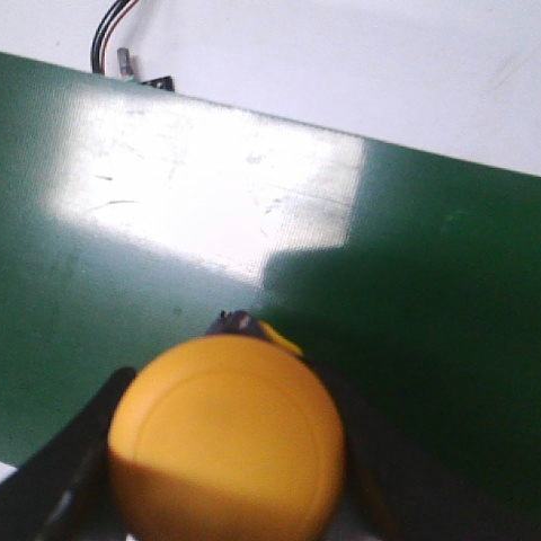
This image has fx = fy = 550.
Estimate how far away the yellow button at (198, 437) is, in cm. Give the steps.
True size ≈ 3.6 cm
Opposite edges: (109, 437), (343, 437)
Apparent size = 343 − 109 = 234 px
Distance = focal length × true size ÷ apparent size = 550 × 3.6 ÷ 234 = 8.5 cm
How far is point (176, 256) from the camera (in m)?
0.20
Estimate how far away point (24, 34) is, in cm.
28.4
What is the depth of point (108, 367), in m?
0.20
